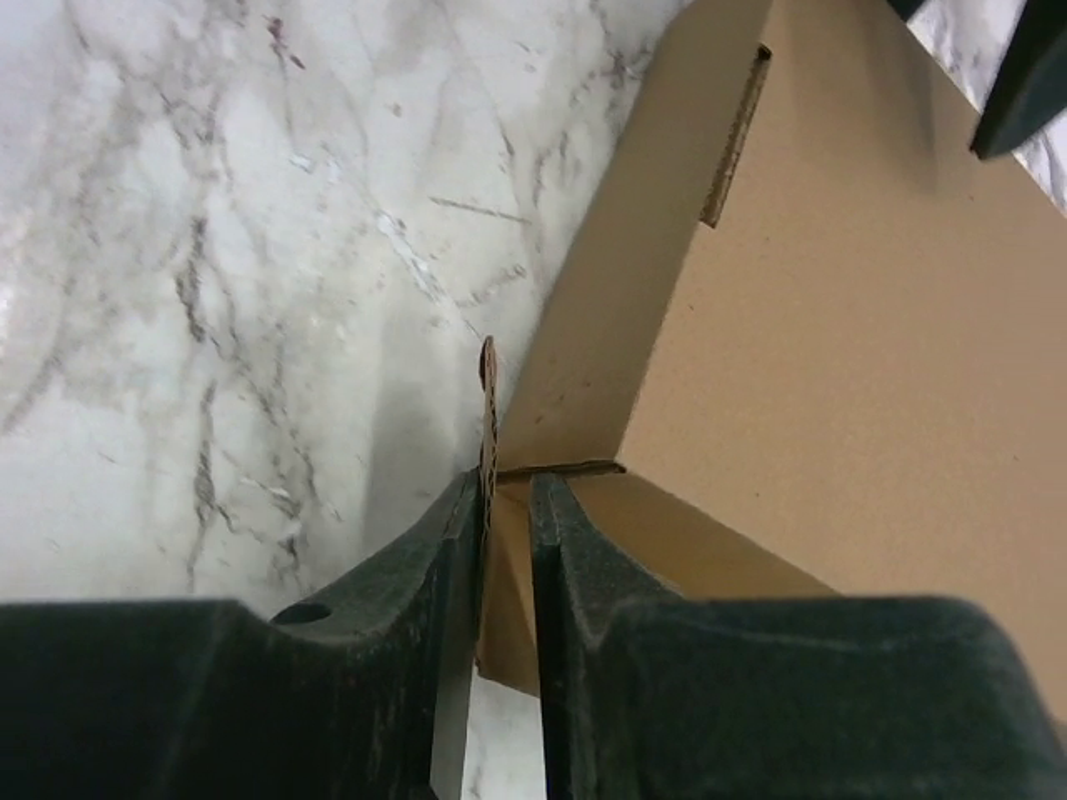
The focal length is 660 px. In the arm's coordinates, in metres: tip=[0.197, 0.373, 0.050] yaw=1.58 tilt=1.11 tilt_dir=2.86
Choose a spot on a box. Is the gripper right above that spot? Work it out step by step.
Box: pixel (834, 334)
Going straight down, the gripper lands at: (445, 488)
Error right in the image ≈ 0.074 m
Error up in the image ≈ 0.036 m
Image right, in the arm's axes = (cos(yaw), sin(yaw)) = (cos(1.58), sin(1.58)) = (-0.009, 1.000)
Image up, in the arm's axes = (-sin(yaw), cos(yaw)) = (-1.000, -0.009)
Move = error right × image right + error up × image up = 0.074 × (-0.009, 1.000) + 0.036 × (-1.000, -0.009) = (-0.037, 0.074) m
Target = tip + move = (0.197, 0.373) + (-0.037, 0.074) = (0.160, 0.447) m
Length of the move = √((-0.037)² + 0.074²) = 0.083 m
Lined up (within 0.02 m)? 0.083 ≥ 0.02, so no
